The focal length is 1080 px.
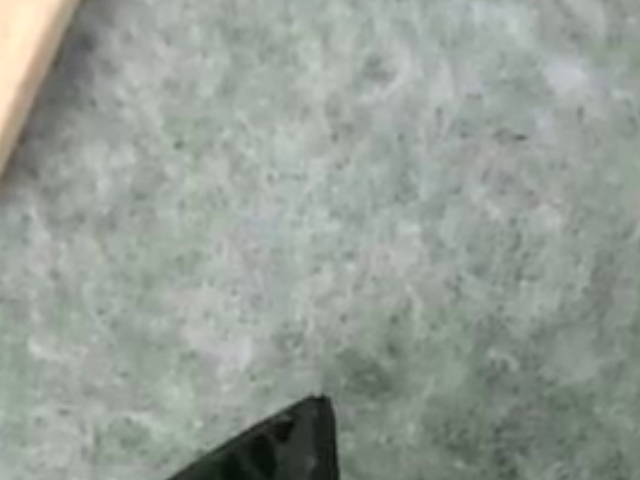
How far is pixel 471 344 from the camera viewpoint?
129mm

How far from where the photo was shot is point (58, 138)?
0.124m

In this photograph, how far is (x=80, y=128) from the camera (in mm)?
124

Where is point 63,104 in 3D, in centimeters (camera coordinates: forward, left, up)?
(12.4, 2.8, 1.5)

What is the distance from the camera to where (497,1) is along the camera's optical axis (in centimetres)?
12.4

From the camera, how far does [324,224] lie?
127 mm

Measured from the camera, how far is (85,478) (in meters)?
0.129

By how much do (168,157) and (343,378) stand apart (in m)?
0.033

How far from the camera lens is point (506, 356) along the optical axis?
12.9 centimetres

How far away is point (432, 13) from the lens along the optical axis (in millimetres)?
124

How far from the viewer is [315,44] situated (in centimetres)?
12.4

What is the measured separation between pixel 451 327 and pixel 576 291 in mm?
16

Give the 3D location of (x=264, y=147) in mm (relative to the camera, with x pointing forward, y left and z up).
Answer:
(125, 6, 11)

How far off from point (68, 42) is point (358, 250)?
0.040 m

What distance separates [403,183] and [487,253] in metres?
0.013

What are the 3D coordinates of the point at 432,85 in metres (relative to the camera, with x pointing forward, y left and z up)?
(0.125, -0.013, 0.018)
